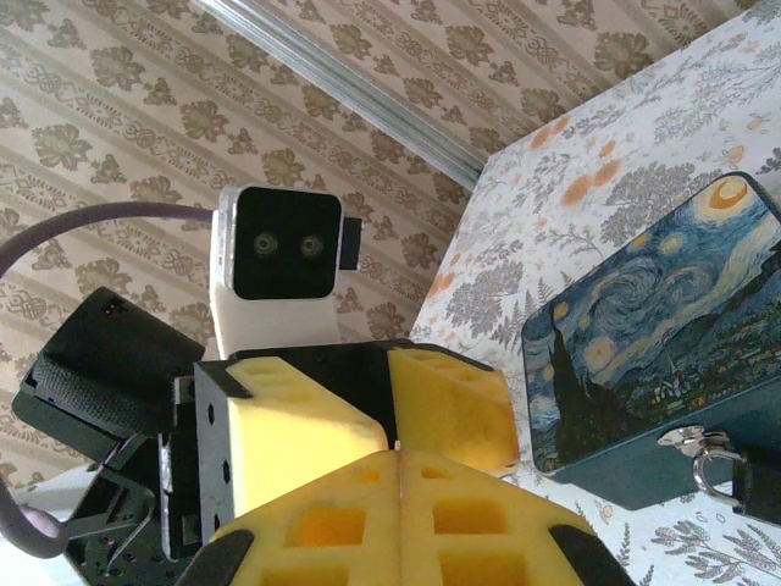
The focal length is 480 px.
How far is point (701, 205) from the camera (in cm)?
27.2
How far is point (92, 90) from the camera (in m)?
0.68
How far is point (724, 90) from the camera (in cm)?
41.0
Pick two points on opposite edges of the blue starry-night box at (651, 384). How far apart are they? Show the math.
Real size ≈ 16.8 cm
Opposite edges: (651, 227), (651, 503)
Size in the image = 503 − 227 = 276 px
